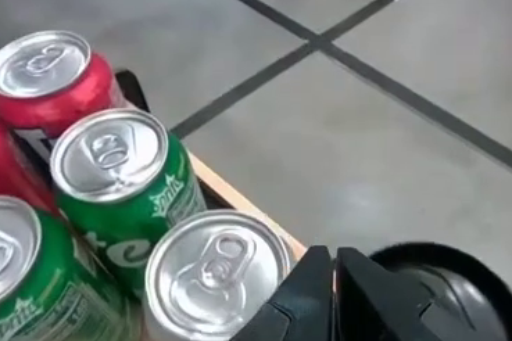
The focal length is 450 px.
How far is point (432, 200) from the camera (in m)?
1.50
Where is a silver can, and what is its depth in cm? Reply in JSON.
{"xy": [215, 273], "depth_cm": 16.9}
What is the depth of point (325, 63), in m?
1.90
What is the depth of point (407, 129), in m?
1.68
